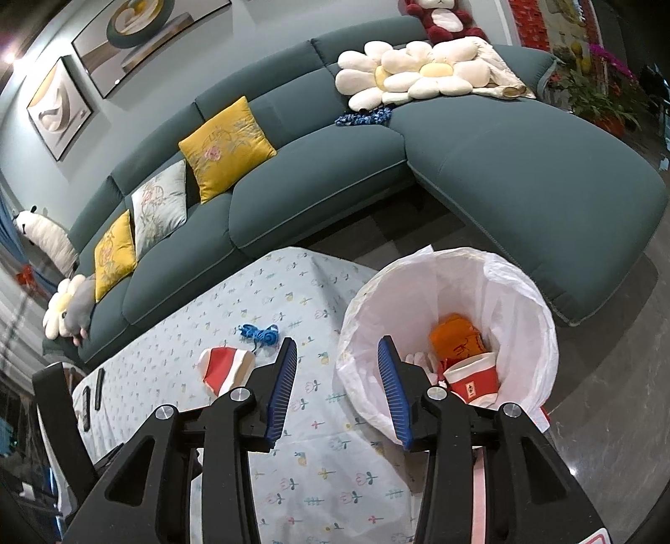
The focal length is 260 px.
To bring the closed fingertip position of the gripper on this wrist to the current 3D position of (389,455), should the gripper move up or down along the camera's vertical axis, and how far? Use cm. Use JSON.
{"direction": "down", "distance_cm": 15.6}

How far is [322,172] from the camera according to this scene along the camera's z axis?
818 mm

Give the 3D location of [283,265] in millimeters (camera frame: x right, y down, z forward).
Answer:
(-101, -31, 484)

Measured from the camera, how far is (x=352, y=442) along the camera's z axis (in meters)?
0.247

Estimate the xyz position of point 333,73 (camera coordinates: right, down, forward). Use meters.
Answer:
(-0.019, -1.091, 1.039)

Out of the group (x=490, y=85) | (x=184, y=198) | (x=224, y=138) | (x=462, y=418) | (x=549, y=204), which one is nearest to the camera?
(x=462, y=418)

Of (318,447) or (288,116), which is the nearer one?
(318,447)

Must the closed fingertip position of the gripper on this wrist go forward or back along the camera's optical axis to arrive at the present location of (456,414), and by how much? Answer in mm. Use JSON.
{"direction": "back", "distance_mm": 63}

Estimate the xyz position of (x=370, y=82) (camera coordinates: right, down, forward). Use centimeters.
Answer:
(16.6, -98.4, 100.1)

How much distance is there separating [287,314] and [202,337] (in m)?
0.202

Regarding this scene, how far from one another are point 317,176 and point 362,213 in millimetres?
431

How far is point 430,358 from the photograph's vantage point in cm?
44.1

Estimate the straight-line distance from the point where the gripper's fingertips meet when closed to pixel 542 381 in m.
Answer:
0.215

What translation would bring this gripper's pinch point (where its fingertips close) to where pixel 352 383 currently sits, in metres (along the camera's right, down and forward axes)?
(0.016, 0.070, 0.129)

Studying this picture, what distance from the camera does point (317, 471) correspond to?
240 millimetres

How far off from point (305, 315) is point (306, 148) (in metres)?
0.787

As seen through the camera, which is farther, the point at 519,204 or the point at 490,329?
the point at 519,204

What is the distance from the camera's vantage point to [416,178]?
827mm

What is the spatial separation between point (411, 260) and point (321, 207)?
0.579m

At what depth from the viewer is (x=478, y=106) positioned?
2.189ft

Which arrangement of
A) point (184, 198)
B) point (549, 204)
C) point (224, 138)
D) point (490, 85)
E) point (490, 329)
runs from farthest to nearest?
1. point (184, 198)
2. point (224, 138)
3. point (490, 85)
4. point (549, 204)
5. point (490, 329)

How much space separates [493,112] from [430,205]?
0.526 meters

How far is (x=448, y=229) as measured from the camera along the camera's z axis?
958mm

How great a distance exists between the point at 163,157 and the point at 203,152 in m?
0.375

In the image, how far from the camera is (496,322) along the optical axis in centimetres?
32.9

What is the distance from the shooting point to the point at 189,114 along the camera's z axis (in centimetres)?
103.2

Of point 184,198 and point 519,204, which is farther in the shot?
point 184,198
